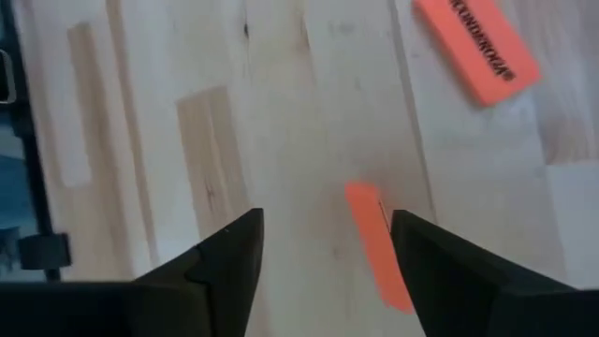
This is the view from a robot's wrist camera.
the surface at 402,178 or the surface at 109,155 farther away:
surface at 109,155
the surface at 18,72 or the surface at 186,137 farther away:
surface at 18,72
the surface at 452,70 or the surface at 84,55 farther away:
surface at 84,55
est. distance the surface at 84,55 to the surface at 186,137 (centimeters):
10.9
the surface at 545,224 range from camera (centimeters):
12.1
